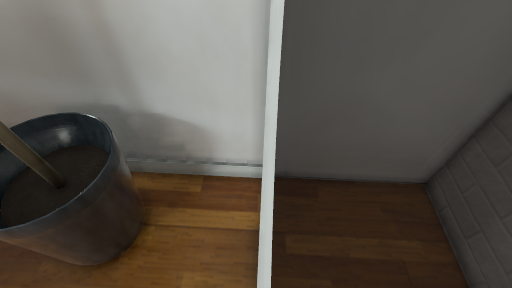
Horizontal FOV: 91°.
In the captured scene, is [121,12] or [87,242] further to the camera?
[87,242]

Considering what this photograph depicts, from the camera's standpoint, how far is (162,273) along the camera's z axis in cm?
71.9

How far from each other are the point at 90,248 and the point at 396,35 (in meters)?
0.868

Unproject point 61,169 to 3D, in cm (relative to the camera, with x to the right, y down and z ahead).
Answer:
(-50.7, 6.7, 65.5)

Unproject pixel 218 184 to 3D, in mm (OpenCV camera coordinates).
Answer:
(-137, 147, 914)

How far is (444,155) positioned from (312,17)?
2.101ft

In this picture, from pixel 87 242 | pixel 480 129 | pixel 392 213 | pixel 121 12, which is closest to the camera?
pixel 121 12

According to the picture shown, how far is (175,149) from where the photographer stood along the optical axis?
0.854m

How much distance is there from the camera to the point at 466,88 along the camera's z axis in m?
0.610

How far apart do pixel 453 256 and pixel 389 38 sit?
0.683 m

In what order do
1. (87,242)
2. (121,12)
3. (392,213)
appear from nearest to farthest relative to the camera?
1. (121,12)
2. (87,242)
3. (392,213)

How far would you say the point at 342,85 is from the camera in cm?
62.3

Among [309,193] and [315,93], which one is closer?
[315,93]

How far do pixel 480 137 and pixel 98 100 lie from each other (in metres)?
1.071

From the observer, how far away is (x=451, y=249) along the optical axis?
0.770 meters

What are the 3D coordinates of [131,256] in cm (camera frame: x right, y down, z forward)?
(-37.1, 33.6, 74.9)

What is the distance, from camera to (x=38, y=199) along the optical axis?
1.962ft

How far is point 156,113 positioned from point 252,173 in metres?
0.385

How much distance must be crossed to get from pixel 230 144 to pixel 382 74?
1.552ft

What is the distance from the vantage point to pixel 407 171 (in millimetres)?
875

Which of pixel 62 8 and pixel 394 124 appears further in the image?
pixel 394 124

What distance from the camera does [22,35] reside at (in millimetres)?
569

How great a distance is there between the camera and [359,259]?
0.749m
